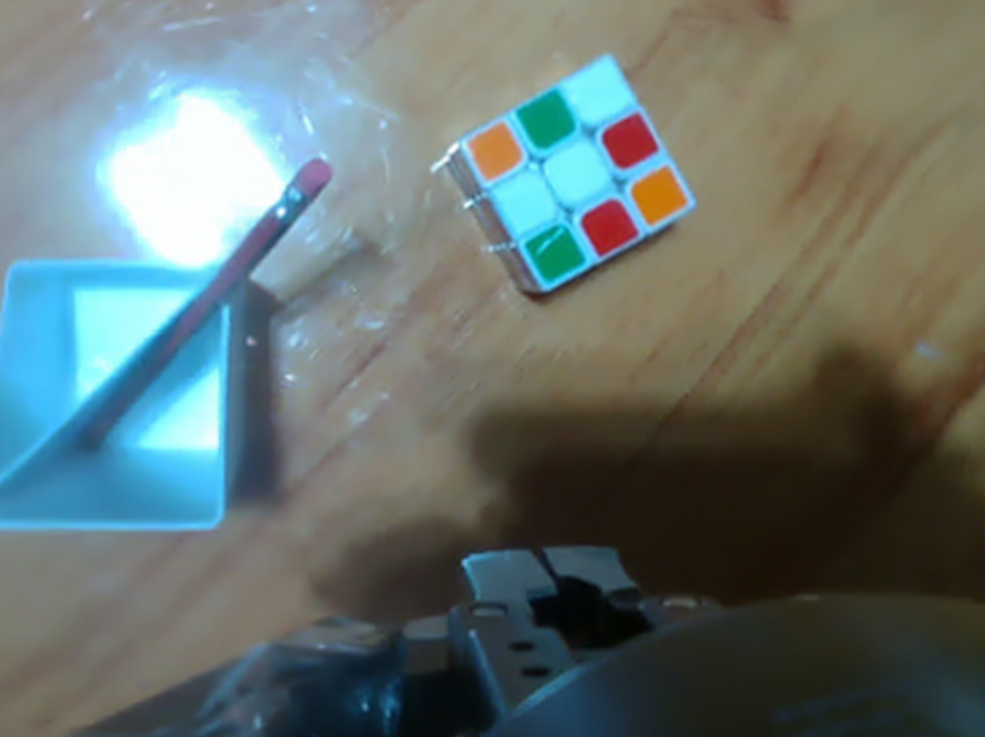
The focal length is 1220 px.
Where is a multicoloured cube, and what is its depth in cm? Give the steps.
Pixel: (565, 171)
Endpoints: (524, 103), (612, 254)
Span in the image = √((612 − 524)² + (254 − 103)²) = 175 px
Real span ≈ 5.5 cm
Depth = focal length × real span / span in the image = 1220 × 5.5 / 175 = 38.3 cm
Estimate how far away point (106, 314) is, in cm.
43.3
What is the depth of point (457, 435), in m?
0.438
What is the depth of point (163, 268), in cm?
37.7
